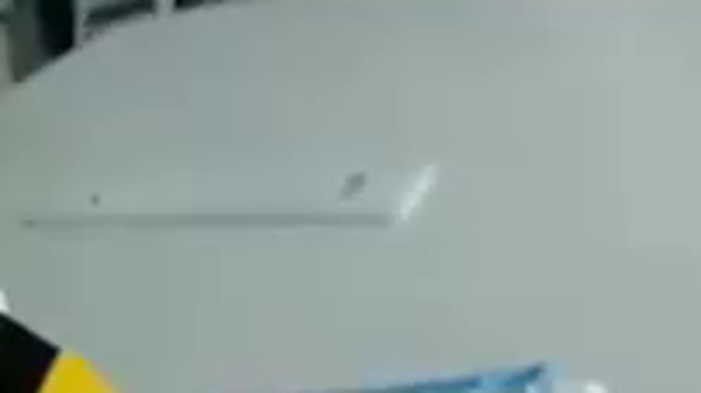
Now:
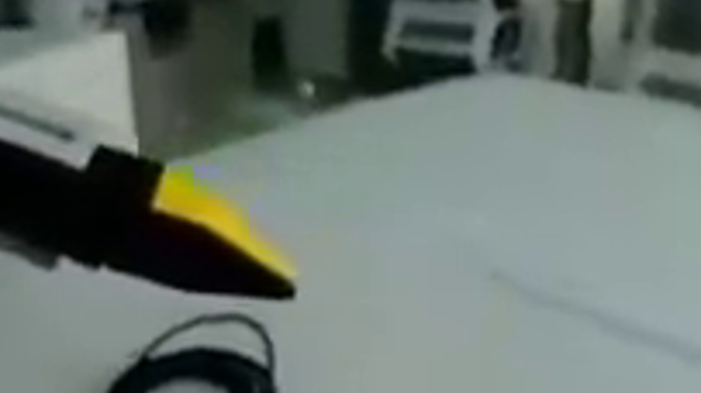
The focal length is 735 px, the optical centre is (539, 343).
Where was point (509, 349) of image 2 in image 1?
[13, 289]
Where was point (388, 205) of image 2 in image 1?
out of view
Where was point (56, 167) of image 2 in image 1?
moved
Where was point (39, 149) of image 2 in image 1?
moved
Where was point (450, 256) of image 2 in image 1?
out of view
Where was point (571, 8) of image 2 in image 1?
out of view
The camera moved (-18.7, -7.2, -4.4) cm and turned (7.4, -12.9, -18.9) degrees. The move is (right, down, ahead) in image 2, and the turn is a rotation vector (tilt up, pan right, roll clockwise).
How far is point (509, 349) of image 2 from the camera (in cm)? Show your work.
Match in image 1: (13, 289)
Lens distortion: too large to triangulate
Depth by eye ≈ 46.0 cm
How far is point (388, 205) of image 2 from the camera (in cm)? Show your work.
Match in image 1: out of view, so can't triangulate
Depth by eye ≈ 65.2 cm
